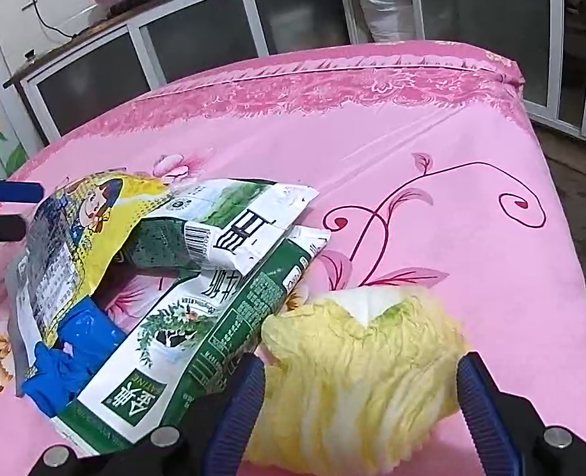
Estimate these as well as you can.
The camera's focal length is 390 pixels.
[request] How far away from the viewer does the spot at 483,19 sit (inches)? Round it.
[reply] 41 inches
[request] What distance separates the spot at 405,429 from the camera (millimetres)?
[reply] 111 millimetres
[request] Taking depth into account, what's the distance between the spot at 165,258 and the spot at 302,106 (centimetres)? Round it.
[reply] 26 centimetres
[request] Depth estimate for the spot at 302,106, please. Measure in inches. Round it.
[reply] 16 inches
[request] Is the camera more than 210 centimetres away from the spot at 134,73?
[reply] no
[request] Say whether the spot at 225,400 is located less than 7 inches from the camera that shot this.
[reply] yes
